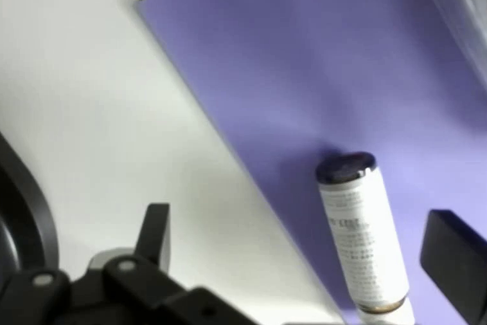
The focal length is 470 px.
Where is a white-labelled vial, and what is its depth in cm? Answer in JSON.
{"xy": [365, 238], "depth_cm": 18.0}
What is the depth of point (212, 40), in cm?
18.1
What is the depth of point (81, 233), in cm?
20.9
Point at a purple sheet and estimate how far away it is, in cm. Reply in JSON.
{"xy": [247, 51], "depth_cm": 18.2}
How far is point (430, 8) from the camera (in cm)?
17.2
